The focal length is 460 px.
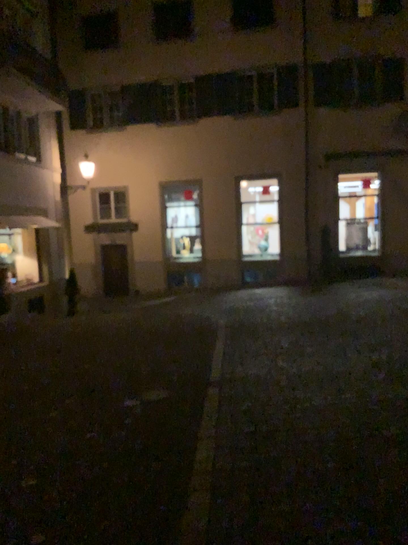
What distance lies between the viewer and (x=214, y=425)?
164 inches

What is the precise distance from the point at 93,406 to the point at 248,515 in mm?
2495

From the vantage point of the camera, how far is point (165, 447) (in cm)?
373

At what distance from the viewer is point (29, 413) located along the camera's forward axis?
455cm

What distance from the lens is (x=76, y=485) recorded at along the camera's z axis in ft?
10.3

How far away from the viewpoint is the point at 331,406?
14.4ft

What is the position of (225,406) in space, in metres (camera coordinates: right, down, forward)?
(0.22, 1.41, 4.64)

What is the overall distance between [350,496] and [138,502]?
1.33m

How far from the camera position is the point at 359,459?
3316 mm

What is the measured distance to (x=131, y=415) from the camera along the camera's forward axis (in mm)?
4535

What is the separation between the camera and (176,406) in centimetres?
475

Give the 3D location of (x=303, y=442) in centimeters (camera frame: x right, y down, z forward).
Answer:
(81, 141, 368)

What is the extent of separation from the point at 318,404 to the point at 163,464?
5.80 ft

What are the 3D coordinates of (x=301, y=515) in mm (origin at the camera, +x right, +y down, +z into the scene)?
(570, 1435, 2658)

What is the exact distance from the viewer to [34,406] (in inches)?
186
